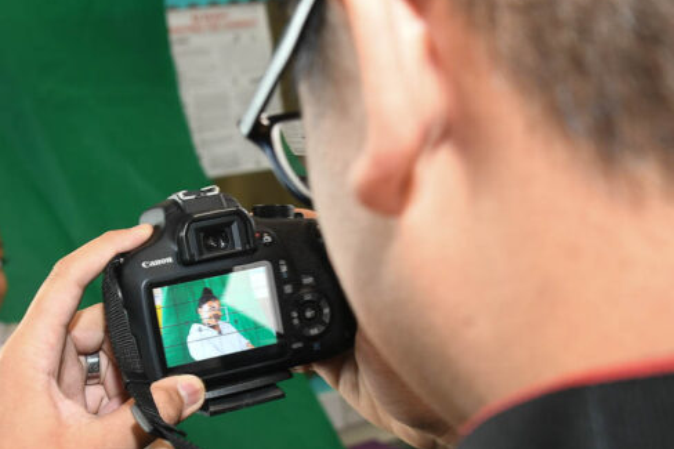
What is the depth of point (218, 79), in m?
1.97
